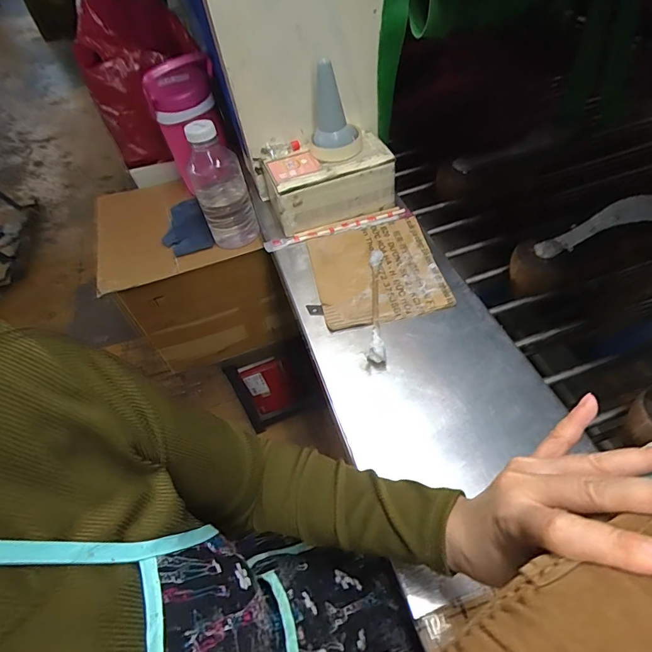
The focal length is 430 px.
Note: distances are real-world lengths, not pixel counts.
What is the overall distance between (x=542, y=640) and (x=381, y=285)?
1.533 ft

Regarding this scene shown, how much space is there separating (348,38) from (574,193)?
0.474 m

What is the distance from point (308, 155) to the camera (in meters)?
0.690

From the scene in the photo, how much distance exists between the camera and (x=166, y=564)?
8.45 inches

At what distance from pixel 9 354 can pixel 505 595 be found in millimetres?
246

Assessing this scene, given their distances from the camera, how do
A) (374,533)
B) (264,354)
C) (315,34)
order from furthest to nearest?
(264,354)
(315,34)
(374,533)

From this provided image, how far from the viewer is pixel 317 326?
1.894 feet

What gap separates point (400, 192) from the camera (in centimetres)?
82.0

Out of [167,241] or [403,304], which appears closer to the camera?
[403,304]

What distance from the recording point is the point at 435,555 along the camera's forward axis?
0.281 metres

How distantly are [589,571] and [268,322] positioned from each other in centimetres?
85.9

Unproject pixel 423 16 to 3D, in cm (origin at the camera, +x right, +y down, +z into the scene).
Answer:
(13.9, -44.3, 60.8)

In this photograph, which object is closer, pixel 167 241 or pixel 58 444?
pixel 58 444

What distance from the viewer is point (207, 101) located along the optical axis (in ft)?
2.598

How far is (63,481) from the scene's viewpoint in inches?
7.41

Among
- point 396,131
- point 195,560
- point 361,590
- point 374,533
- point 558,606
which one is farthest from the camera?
point 396,131

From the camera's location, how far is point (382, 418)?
18.84 inches

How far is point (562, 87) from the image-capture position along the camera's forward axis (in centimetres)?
80.2

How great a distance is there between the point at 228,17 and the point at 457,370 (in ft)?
1.743

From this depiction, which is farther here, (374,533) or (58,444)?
(374,533)

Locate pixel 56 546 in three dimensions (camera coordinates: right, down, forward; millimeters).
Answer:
(-110, 90, 173)

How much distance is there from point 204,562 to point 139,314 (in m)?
0.722

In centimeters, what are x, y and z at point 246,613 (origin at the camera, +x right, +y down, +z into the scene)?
(-4.5, 16.4, 24.2)
